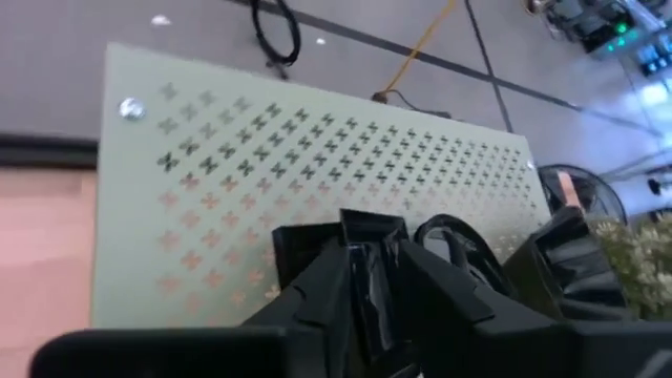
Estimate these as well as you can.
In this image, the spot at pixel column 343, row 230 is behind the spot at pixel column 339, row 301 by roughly 7.1 cm.
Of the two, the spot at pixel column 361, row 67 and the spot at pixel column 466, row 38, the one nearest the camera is the spot at pixel column 361, row 67.
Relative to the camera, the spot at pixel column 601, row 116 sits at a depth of 335.6 cm.
